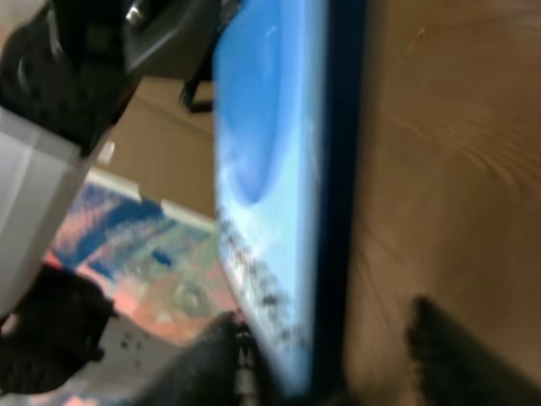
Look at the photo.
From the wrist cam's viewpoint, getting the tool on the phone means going up.
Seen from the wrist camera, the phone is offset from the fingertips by 0.7 centimetres to the left.
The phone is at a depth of 6.7 centimetres.
